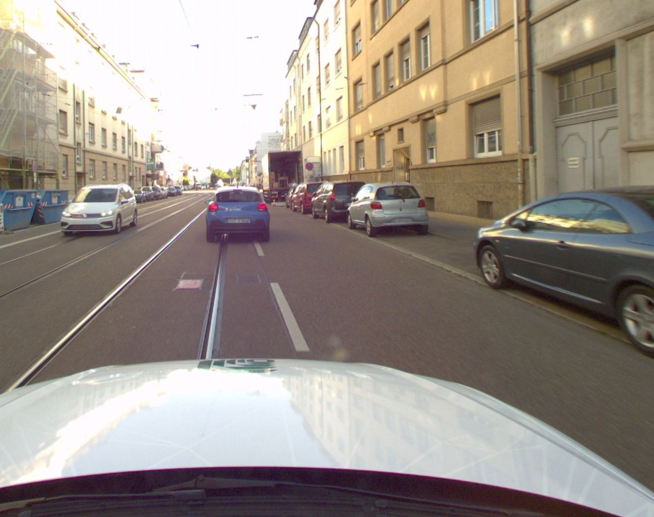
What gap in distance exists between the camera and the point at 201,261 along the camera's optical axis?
357 inches

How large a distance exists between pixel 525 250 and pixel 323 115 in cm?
3314

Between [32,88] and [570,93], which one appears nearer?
[570,93]

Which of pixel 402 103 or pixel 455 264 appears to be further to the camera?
pixel 402 103

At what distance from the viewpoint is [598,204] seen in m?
5.60

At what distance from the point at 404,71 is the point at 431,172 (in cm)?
513

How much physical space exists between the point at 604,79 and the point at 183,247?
32.3ft

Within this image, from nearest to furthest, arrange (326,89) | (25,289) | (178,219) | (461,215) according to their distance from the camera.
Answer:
(25,289) < (461,215) < (178,219) < (326,89)

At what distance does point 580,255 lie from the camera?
5.65 metres

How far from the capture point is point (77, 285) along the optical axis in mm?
6728

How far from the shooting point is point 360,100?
27619 millimetres

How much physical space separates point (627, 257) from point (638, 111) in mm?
6096

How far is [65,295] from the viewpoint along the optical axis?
6.16 metres

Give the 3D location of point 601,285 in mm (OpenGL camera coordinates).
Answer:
(2620, -206, -5456)

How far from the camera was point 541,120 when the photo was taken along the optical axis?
1226 cm

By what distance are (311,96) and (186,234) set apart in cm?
3185

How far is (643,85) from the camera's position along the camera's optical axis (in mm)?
9565

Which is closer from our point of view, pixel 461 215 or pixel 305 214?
pixel 461 215

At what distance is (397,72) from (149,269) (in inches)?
645

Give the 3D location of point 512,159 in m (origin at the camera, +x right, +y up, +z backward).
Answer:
(4.77, 2.68, -13.57)

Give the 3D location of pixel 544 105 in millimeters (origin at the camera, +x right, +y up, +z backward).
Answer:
(5069, 3691, -12189)

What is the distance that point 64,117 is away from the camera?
3130cm

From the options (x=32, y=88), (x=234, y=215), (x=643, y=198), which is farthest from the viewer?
(x=32, y=88)
